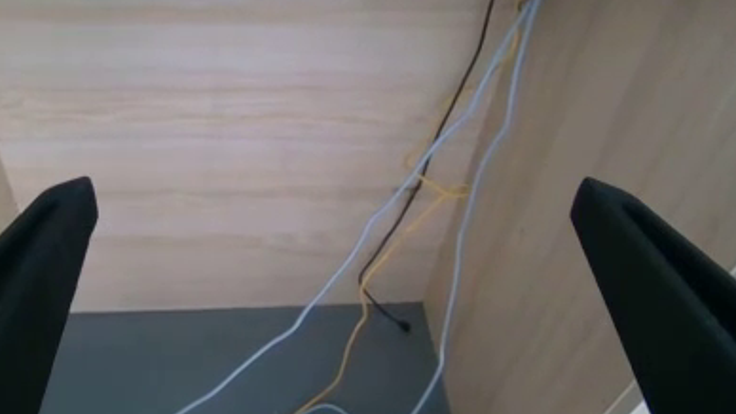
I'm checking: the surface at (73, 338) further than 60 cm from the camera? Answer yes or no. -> yes
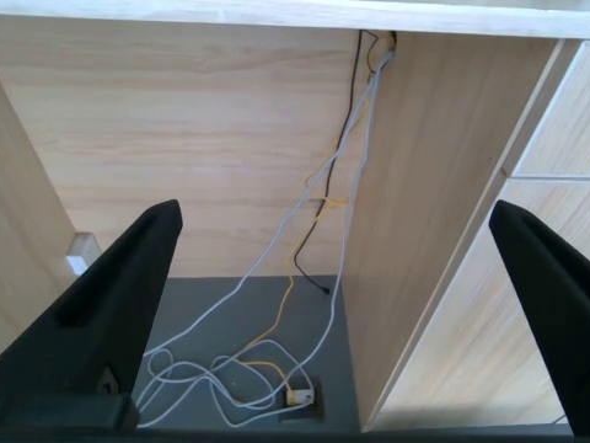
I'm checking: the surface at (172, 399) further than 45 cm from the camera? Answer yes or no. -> yes
